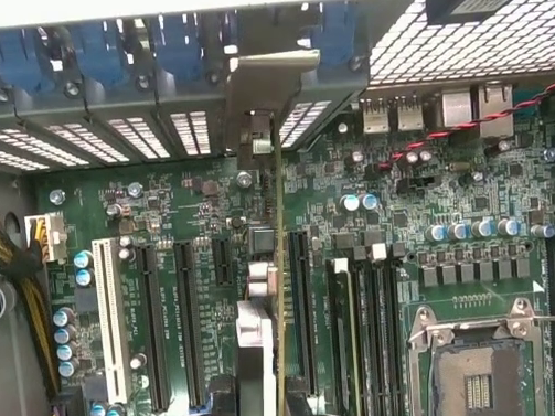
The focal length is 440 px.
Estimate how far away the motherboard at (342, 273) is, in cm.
24.4
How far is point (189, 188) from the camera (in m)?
0.24
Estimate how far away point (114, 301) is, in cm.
22.4
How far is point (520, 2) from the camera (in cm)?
12.9
